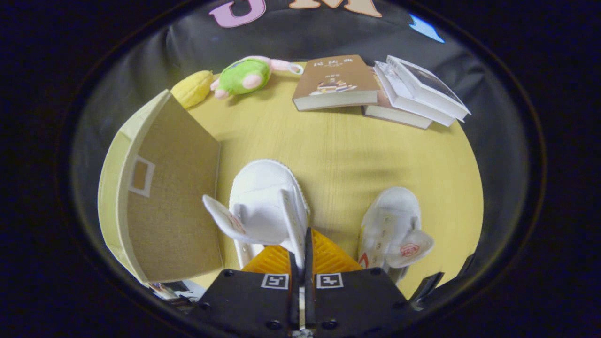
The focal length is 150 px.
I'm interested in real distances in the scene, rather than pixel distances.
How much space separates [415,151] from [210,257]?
41.8 centimetres

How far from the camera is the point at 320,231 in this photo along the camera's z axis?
20.5 centimetres

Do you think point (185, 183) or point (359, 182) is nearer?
point (185, 183)

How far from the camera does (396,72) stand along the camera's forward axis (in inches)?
10.24

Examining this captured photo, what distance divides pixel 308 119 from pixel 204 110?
1.009ft

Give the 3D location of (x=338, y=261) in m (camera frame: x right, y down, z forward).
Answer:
(0.022, 0.065, 0.085)

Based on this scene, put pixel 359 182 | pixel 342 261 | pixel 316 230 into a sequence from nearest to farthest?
1. pixel 342 261
2. pixel 316 230
3. pixel 359 182

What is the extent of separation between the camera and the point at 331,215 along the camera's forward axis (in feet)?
0.703

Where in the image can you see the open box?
(164,188)

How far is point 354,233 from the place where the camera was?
0.656 feet

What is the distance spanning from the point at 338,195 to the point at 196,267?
0.786ft

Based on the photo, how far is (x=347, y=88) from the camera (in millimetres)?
223

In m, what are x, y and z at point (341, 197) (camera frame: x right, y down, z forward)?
(0.055, 0.039, 0.224)

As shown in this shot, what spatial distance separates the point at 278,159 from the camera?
0.834 feet

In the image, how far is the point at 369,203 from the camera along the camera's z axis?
21.6cm

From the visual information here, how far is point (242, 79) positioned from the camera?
259 millimetres

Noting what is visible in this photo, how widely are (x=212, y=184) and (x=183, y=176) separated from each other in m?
0.075

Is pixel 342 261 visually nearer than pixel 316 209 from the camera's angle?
Yes
